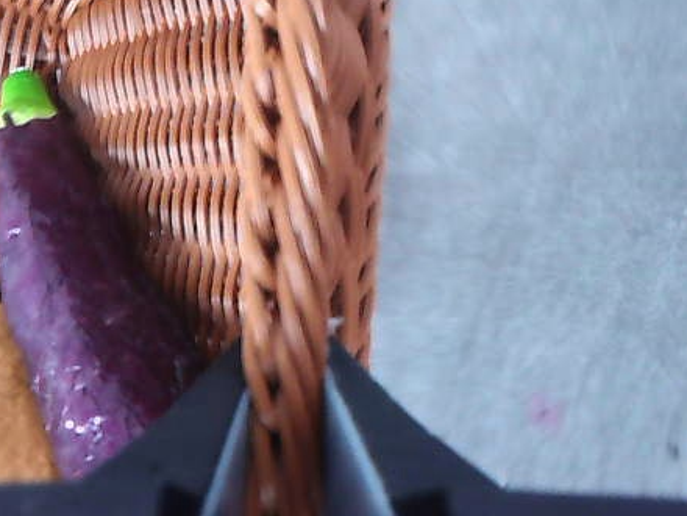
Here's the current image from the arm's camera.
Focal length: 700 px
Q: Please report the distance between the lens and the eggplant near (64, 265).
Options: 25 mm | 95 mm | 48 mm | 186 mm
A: 186 mm
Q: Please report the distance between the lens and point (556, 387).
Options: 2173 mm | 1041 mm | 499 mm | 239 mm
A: 239 mm
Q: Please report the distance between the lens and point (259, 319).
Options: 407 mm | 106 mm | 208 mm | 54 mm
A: 106 mm
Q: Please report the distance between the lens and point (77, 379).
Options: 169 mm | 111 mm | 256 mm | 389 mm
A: 169 mm
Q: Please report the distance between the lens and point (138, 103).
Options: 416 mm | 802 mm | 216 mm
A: 216 mm
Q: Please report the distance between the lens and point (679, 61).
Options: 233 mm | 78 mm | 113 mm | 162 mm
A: 233 mm
